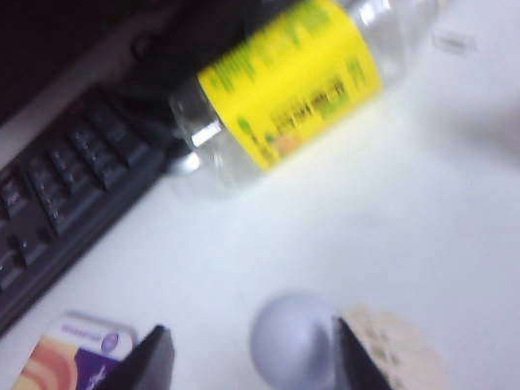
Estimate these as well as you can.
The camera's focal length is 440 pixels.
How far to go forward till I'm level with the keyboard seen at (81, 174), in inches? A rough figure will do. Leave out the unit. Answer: 7
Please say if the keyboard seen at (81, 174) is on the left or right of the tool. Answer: left
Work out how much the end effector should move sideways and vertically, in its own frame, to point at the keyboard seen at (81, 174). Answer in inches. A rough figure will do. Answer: 5 left, then 3 down
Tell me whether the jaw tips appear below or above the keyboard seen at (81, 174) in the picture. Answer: below
